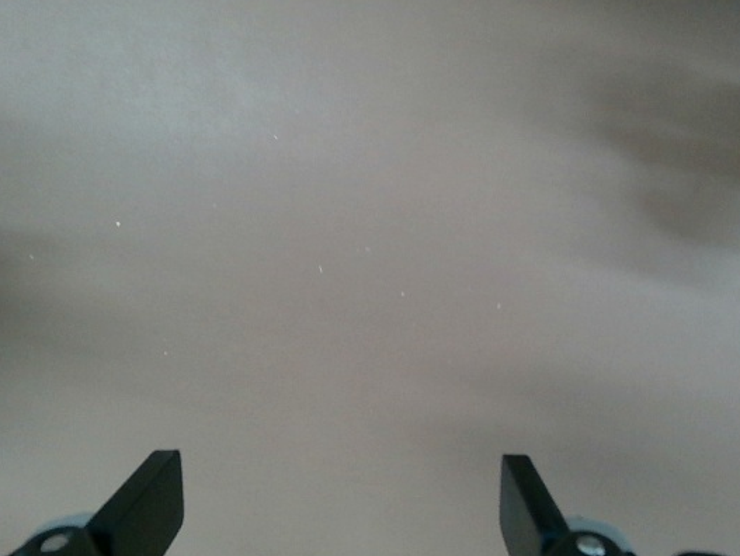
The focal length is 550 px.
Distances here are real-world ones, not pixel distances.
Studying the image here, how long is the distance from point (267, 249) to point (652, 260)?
1.338 feet

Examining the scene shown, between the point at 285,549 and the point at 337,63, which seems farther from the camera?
the point at 285,549

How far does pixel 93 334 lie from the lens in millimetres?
600

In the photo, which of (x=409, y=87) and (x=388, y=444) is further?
(x=388, y=444)

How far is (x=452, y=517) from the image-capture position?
61.4 centimetres

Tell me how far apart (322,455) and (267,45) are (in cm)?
44.2

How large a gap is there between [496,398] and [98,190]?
481mm

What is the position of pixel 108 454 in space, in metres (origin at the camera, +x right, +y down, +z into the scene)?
(-0.295, 0.199, 0.619)

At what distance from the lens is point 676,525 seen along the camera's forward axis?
60.6cm

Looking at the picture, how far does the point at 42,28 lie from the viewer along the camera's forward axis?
1.827 feet

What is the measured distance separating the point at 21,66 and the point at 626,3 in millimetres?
622

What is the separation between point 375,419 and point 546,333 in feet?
0.684

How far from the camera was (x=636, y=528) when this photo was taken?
60.8 centimetres

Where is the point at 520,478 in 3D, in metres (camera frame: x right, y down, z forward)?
(0.037, 0.049, 0.132)

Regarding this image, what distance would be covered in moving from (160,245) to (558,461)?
494 mm

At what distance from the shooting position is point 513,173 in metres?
0.559

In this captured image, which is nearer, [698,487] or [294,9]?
[294,9]

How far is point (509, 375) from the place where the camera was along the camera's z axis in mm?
589

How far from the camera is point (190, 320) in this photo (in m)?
0.594

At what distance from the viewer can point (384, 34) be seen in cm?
54.5

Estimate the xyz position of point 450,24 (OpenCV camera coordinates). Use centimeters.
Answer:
(8.1, -25.6, 54.1)
